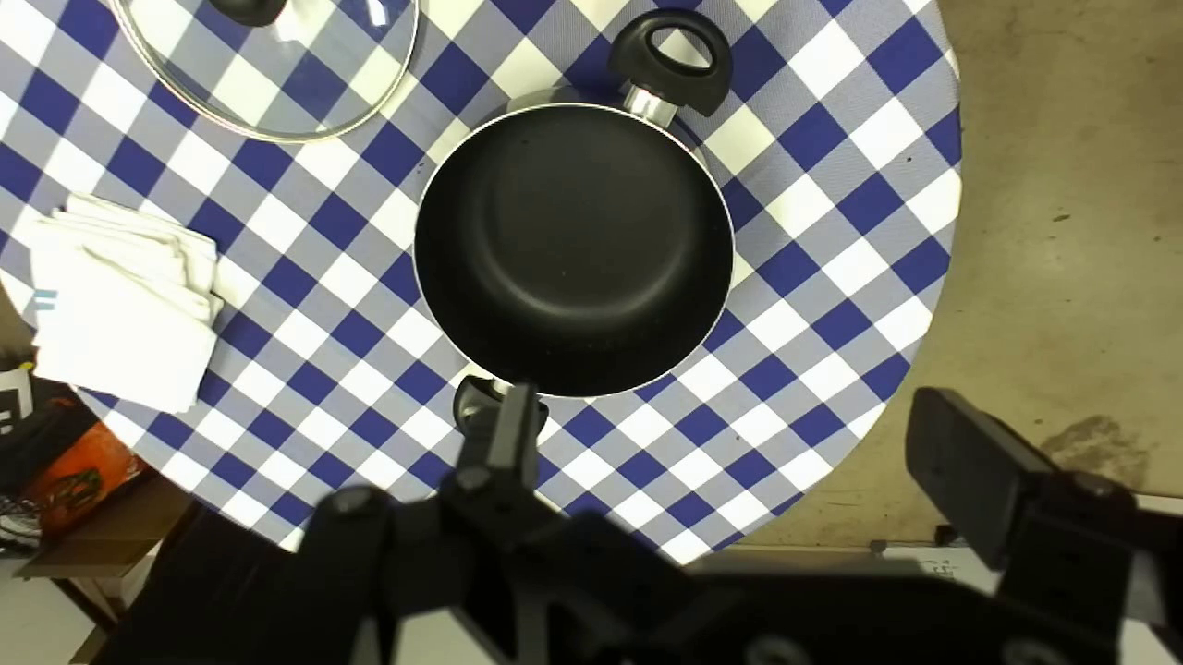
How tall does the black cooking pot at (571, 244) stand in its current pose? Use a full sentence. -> As it sits, the black cooking pot at (571, 244) is 11 cm tall.
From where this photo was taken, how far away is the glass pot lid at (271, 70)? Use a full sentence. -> The camera sees the glass pot lid at (271, 70) at a depth of 55 cm.
